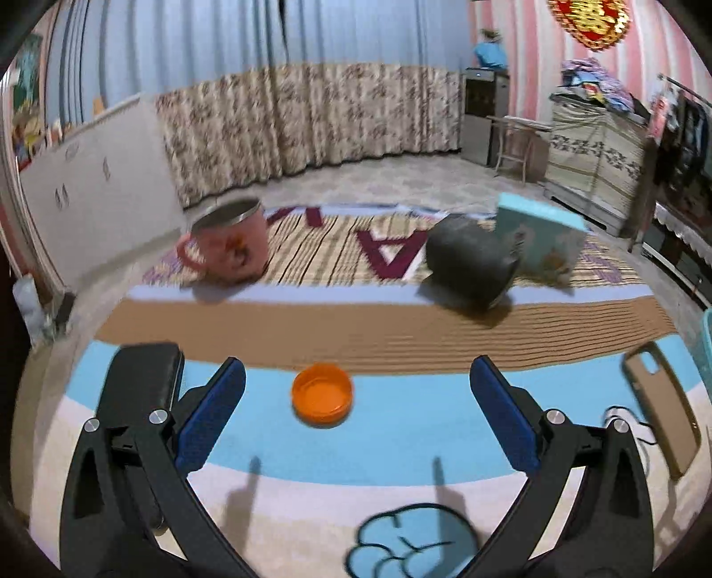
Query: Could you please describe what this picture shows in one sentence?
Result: A gripper is held over a colourful striped cloth with a pink mug, a dark cylindrical object, a light blue box, an orange round object and a few other items on it, in a room with curtains and furniture.
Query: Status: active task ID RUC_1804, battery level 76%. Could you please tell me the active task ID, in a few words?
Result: RUC_1804
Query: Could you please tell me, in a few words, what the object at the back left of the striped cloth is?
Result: A pink mug
Query: Along the viewing direction, how far away is the blanket at column 401, row 400? Answer in cm.
Result: around 16.6cm
Query: how much deeper in the frame is the teal box at column 541, row 236 than the black case at column 143, row 383
Answer in cm.
Result: around 8.3cm
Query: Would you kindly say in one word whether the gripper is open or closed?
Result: Open
